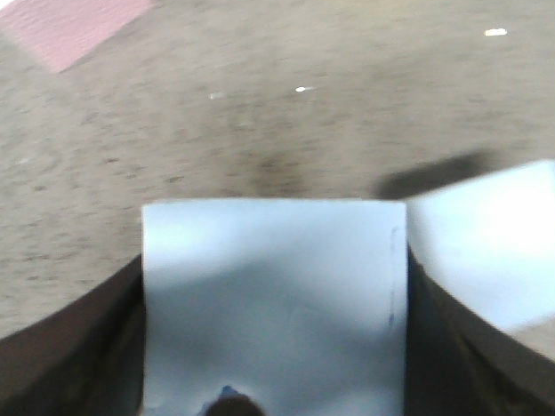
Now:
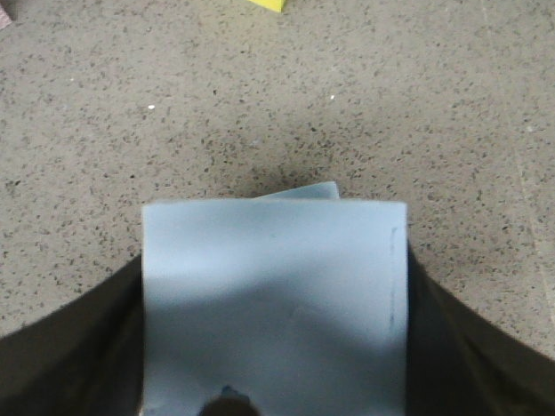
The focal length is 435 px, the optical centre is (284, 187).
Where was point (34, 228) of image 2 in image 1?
hidden
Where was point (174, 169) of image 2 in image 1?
[333, 155]
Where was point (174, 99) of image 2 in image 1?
[325, 79]
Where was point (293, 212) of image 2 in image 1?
moved
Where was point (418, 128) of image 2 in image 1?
out of view
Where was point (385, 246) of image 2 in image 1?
moved
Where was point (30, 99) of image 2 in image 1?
[179, 90]
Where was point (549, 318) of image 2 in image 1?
out of view
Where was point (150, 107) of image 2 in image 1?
[301, 90]
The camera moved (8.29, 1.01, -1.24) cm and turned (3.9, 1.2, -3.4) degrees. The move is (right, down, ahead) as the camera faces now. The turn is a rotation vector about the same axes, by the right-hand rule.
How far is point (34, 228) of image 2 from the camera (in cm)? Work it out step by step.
Match in image 1: hidden, so can't triangulate
Depth by eye ≈ 23.1 cm
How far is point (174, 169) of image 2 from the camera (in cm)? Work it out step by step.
Match in image 1: (333, 155)
Lens distortion: small
Corrected for the turn = (333, 155) rotated by (-3.9, -1.2, 3.4) degrees = (325, 187)
Disparity in x = 325 − 174 = 151 px
Pixels from centre = 325 − 284 = 41 px
Depth = (focal length × move right − pixels from centre × move ahead) / disparity = (435 × 8.29 − 41 × (-1.24)) / 151 = (3606.15 − (-50.84)) / 151 = 3656.99 / 151 = 24.2 cm
